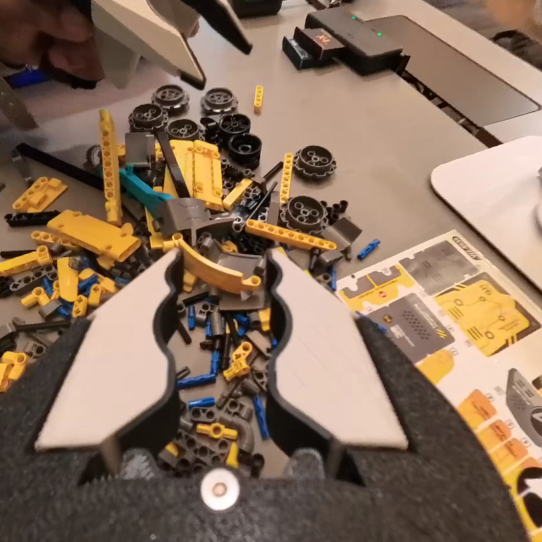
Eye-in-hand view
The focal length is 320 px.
Prompt: Does the camera see point [518, 51] at a greater distance than point [110, 91]?
a. No
b. Yes
Response: b

Prompt: Along the viewing direction, how far away is point [331, 296]?
a. 4.2 inches
b. 7.2 inches
Response: a

Prompt: Find the depth of point [528, 119].
a. 29.3 inches
b. 16.0 inches
c. 8.7 inches
Response: b

